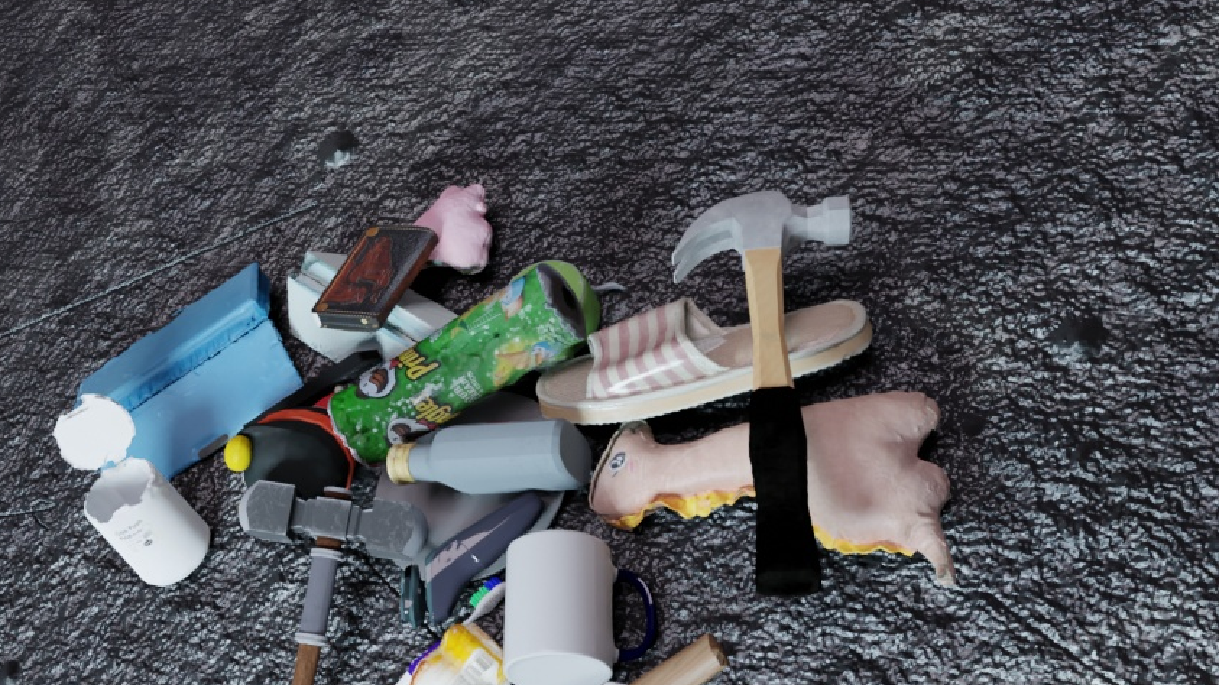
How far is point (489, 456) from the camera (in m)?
1.034
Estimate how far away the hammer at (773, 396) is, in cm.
92.7
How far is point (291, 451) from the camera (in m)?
1.104
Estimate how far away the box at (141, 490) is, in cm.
118.6
